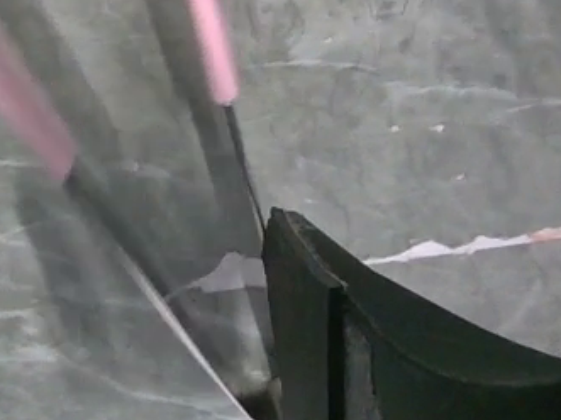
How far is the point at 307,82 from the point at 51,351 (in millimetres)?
93

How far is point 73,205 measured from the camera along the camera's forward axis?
16.2 cm

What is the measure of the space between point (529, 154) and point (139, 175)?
85mm

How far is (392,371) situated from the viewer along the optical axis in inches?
2.89

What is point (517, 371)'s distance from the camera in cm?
7.1

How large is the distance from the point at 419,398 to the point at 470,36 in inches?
4.11

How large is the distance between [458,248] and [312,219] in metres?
0.035

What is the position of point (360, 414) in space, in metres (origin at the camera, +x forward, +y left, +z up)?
(0.084, -0.008, -0.022)

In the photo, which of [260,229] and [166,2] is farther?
[260,229]

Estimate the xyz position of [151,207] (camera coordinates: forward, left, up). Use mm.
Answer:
(164, 29, 1)

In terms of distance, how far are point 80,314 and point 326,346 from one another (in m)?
0.096

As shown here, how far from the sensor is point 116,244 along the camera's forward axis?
16.8 cm

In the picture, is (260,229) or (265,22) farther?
(260,229)

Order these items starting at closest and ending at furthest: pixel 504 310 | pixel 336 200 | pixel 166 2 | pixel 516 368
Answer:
pixel 516 368 → pixel 166 2 → pixel 336 200 → pixel 504 310

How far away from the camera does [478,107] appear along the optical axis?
0.530 feet

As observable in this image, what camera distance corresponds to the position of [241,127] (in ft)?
0.516

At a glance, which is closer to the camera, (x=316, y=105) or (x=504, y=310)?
(x=316, y=105)

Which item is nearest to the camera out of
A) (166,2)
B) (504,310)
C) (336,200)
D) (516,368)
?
(516,368)

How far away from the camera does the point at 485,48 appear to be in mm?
155

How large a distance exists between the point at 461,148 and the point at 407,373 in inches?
4.09

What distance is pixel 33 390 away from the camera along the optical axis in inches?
7.39

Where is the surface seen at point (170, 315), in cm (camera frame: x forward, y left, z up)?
(18.0, 2.7, -2.6)

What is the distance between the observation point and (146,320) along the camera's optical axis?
180 millimetres
